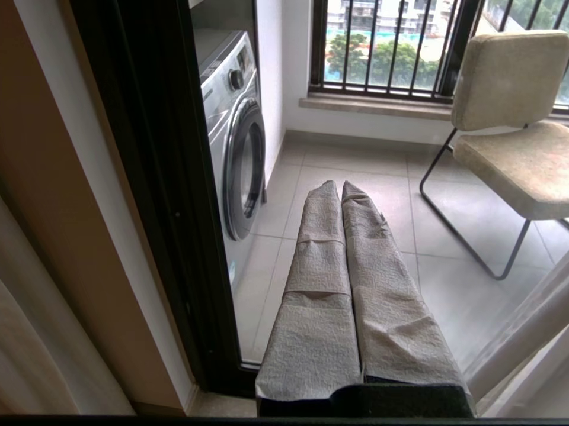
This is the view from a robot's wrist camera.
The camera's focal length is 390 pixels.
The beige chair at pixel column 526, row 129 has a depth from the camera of 5.2 ft.
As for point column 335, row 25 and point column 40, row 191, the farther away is point column 335, row 25.
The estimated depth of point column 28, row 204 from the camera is 1.9 ft.
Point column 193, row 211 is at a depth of 2.4 ft.
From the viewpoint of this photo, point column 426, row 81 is 6.3 ft away.
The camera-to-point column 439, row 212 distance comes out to 5.7 ft.
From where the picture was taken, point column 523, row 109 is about 5.1 ft away.
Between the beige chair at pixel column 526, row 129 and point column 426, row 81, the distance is 1.8 ft.
